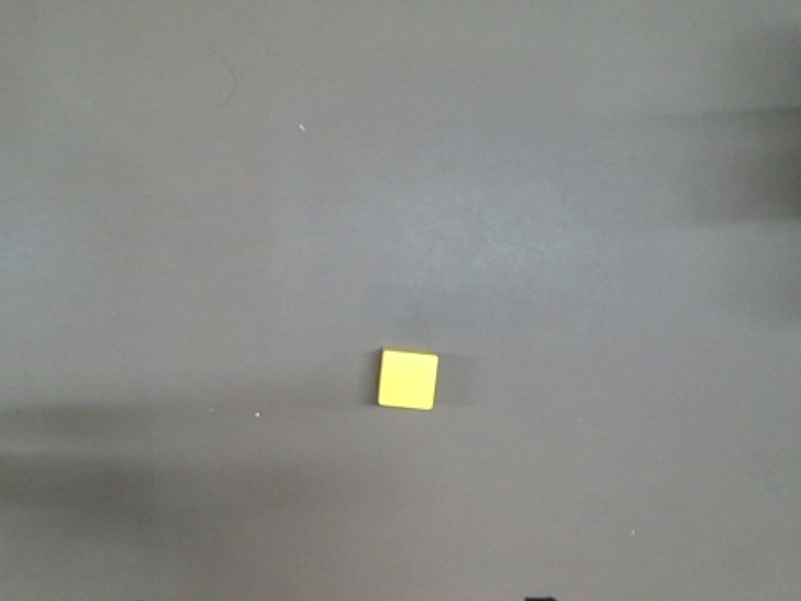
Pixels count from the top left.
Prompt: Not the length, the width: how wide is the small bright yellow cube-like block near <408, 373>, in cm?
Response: 4.9 cm.

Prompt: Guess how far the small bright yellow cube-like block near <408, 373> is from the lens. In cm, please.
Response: 57.6 cm.

